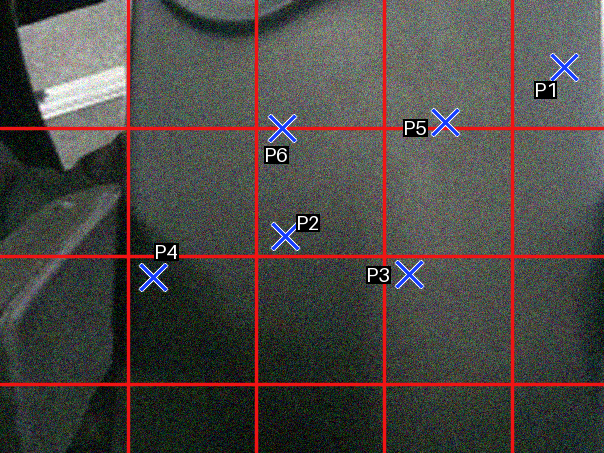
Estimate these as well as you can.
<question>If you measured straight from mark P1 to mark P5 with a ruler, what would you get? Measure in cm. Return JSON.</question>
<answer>{"result_cm": 2}</answer>
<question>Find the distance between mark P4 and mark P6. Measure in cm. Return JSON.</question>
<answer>{"result_cm": 3}</answer>
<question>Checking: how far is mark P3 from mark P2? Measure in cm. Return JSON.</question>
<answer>{"result_cm": 2}</answer>
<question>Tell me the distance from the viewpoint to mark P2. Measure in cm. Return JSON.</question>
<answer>{"result_cm": 8}</answer>
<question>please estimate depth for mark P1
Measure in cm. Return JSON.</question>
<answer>{"result_cm": 8}</answer>
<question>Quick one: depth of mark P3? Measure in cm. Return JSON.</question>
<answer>{"result_cm": 8}</answer>
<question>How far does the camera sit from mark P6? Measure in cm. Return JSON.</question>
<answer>{"result_cm": 8}</answer>
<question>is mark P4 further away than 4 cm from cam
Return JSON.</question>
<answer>{"result": true}</answer>
